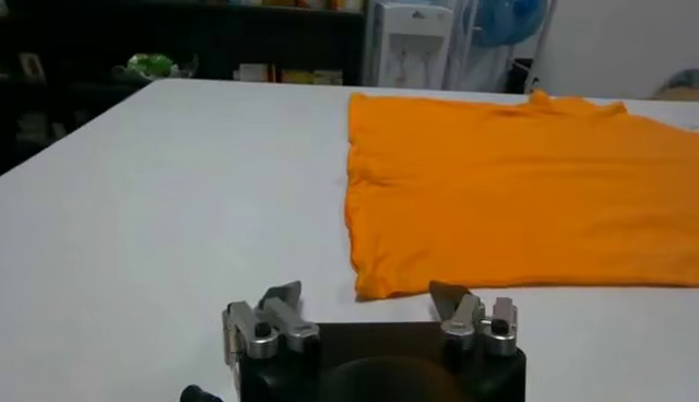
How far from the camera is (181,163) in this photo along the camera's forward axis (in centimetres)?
38.0

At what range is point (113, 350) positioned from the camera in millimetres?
195

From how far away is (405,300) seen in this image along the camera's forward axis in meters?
0.238

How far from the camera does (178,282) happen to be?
0.239m

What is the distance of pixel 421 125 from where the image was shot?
50.5 centimetres

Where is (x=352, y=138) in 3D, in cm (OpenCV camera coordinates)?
(0.1, -8.1, 45.2)

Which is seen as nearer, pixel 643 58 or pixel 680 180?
pixel 680 180

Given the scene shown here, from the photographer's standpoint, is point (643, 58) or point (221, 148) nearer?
point (221, 148)

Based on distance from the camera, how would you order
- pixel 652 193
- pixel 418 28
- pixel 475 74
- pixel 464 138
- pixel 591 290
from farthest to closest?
1. pixel 475 74
2. pixel 418 28
3. pixel 464 138
4. pixel 652 193
5. pixel 591 290

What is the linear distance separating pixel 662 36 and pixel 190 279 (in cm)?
259.2

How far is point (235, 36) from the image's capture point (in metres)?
1.801

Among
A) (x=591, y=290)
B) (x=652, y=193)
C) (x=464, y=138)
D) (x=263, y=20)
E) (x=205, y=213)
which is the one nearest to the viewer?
(x=591, y=290)

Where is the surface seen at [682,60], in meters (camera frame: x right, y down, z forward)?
(1.817, -0.782, 1.959)

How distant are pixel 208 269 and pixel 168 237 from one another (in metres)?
0.053

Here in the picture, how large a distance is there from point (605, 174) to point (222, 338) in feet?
1.428

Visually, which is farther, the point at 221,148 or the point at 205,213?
the point at 221,148

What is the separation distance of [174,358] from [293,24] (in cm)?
187.8

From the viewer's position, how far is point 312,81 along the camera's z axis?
1.826m

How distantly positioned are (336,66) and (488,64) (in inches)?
32.55

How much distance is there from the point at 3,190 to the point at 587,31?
7.774 feet

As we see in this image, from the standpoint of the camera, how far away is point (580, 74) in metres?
1.987

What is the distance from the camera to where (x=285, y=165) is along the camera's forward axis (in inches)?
15.36

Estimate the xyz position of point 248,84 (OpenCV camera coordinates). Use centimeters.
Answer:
(-18.3, -20.9, 63.4)
